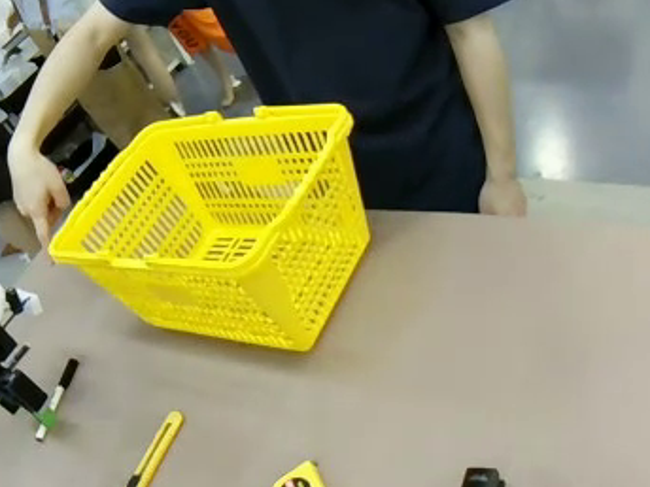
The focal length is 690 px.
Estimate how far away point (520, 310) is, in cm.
69.9
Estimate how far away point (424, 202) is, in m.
1.025
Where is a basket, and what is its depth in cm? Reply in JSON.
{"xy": [222, 227], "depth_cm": 100.4}
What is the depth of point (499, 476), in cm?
56.3
